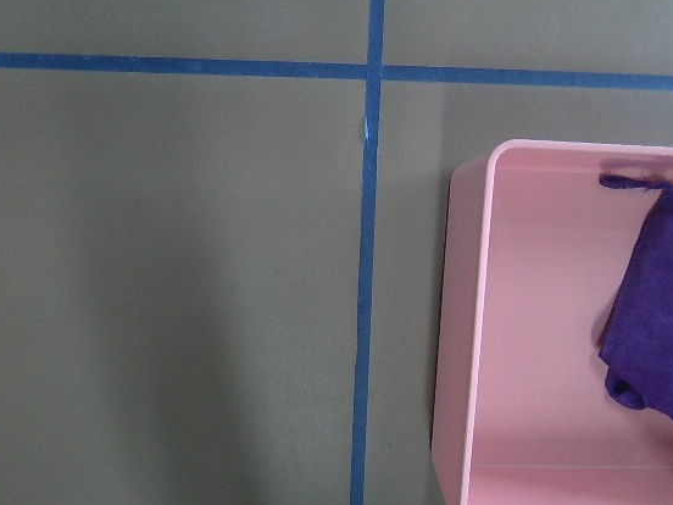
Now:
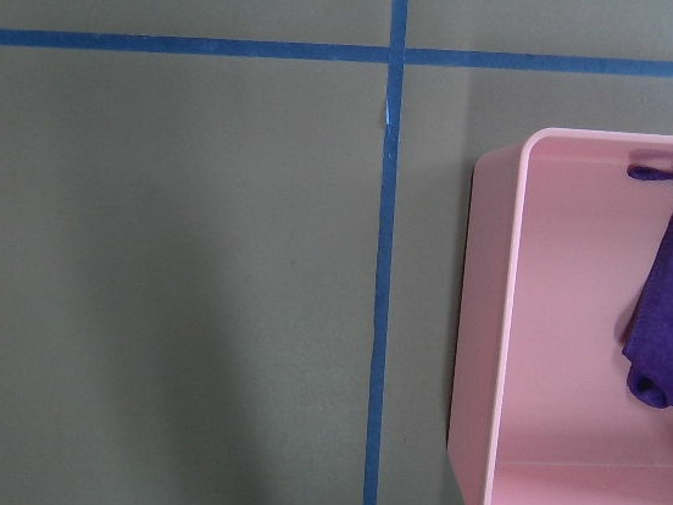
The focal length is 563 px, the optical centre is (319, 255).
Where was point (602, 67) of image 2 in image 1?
[572, 81]
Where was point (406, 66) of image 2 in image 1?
[383, 82]
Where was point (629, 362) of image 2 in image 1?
[606, 365]
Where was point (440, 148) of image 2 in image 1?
[418, 160]
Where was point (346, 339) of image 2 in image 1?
[331, 346]
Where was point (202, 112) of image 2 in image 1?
[189, 129]
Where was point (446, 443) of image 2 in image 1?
[430, 447]
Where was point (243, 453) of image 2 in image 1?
[231, 458]
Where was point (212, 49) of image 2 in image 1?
[197, 68]
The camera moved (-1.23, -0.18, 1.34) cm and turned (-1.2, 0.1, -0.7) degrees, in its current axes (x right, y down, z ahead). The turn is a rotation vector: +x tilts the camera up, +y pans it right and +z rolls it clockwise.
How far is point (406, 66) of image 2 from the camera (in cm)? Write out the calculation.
In image 1: (383, 82)
Lens distortion: small
With the camera's turn undone = (383, 82) rotated by (1.2, -0.1, 0.7) degrees = (385, 70)
Shift in x = 385 - 406 = -21 px
Pixels from centre = 385 - 319 = 66 px
Depth = (focal length * move right - pixels from centre * move ahead) / shift = (563 * (-1.23) - 66 * 1.34) / (-21) = (-692.49 - 88.44) / (-21) = -780.93 / (-21) = 37.2 cm
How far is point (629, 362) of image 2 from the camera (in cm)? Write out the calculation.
In image 1: (606, 365)
Lens distortion: small
With the camera's turn undone = (606, 365) rotated by (1.2, -0.1, 0.7) degrees = (602, 356)
Shift in x = 602 - 629 = -27 px
Pixels from centre = 602 - 319 = 283 px
Depth = (focal length * move right - pixels from centre * move ahead) / shift = (563 * (-1.23) - 283 * 1.34) / (-27) = (-692.49 - 379.22) / (-27) = -1071.71 / (-27) = 39.7 cm
